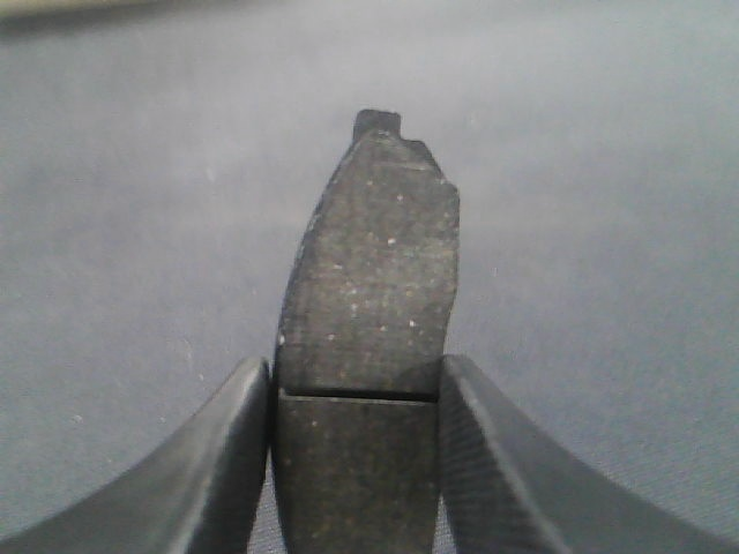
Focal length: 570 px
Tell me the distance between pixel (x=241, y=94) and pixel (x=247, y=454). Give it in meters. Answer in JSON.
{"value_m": 0.628}
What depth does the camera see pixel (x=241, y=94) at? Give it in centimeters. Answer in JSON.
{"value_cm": 67.4}
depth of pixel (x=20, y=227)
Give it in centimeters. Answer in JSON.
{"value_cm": 51.9}
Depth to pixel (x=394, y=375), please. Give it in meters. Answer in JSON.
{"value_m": 0.112}
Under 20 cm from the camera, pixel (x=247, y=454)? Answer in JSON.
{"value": true}
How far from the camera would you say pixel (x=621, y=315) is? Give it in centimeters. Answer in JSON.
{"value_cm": 40.2}
